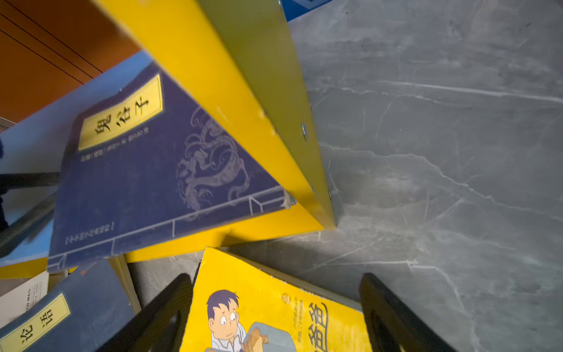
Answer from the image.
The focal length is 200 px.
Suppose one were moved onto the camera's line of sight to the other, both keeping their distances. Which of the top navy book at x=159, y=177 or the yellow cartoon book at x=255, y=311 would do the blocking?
the top navy book
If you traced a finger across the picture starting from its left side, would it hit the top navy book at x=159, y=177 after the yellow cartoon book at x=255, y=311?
no
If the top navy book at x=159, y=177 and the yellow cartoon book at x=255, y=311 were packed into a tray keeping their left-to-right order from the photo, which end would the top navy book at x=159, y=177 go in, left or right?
left
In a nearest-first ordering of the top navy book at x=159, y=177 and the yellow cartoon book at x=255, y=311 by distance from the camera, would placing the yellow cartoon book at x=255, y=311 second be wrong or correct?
correct
